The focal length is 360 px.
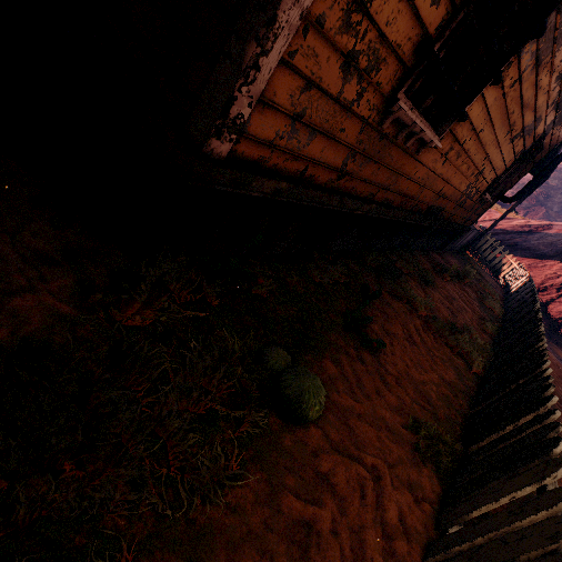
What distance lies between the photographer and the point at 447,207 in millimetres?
6473

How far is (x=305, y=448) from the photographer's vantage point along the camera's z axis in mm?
2259

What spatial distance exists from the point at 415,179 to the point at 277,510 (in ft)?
12.7

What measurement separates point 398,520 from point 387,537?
0.16 metres

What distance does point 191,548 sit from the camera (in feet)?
5.06

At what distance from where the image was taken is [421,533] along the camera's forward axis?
225 cm

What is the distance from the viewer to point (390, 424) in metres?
2.93

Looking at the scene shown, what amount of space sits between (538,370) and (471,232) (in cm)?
889

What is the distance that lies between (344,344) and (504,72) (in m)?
3.19

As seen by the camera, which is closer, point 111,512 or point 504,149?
point 111,512

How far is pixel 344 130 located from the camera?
8.63ft

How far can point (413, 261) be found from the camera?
6835 mm

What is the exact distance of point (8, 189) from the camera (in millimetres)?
2387

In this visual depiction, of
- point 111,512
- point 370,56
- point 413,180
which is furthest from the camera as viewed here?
point 413,180

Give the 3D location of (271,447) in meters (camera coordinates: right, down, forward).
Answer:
(-0.05, 1.01, 2.12)

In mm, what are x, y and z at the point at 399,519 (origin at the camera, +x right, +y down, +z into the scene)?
(802, 1605, 2284)

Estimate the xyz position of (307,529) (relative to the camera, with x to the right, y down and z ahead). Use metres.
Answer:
(0.15, 1.37, 1.90)

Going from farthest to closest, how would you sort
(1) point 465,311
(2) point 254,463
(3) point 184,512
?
(1) point 465,311
(2) point 254,463
(3) point 184,512

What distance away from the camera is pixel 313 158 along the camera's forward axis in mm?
2652

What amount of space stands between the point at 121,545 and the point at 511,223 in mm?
24663

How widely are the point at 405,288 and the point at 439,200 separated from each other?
1650 mm

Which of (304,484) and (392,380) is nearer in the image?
(304,484)

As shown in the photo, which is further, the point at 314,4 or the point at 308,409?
the point at 308,409
